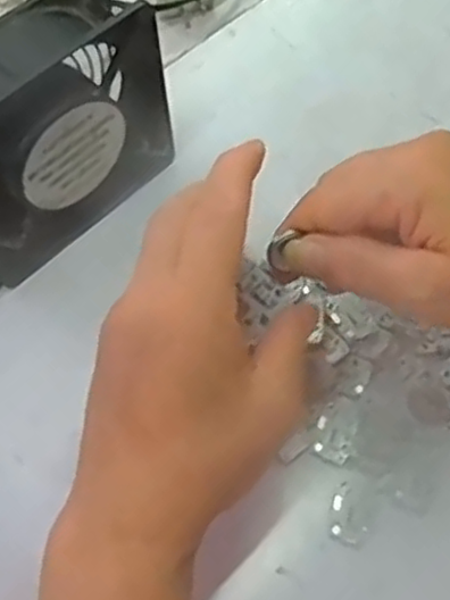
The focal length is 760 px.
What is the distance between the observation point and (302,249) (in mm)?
291

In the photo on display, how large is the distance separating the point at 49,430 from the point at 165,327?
138mm

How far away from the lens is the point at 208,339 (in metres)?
0.258

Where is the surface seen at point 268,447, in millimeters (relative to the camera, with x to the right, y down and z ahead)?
(16, 52, 271)

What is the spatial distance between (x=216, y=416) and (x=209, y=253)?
0.056m

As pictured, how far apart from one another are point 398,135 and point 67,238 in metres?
0.197

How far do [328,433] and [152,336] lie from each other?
5.19 inches

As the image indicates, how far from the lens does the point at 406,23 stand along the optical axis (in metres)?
0.480

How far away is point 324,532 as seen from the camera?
33.7cm

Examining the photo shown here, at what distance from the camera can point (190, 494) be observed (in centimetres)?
25.6

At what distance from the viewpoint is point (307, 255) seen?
0.951 feet

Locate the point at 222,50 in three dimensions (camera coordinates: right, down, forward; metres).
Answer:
(-0.002, -0.156, 0.468)

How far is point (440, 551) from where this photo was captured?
334 millimetres

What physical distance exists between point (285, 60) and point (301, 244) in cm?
21.5

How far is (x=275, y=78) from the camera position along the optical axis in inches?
17.91

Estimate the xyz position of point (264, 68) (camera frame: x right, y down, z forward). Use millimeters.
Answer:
(24, -142, 460)

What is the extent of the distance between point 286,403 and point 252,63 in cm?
26.2

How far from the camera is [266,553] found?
33.6 cm
